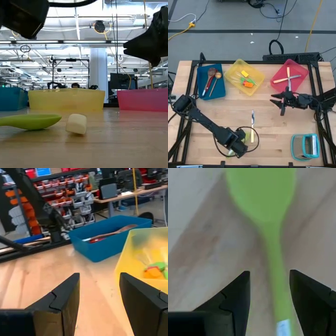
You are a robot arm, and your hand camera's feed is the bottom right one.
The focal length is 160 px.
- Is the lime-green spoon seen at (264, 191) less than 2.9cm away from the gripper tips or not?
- no
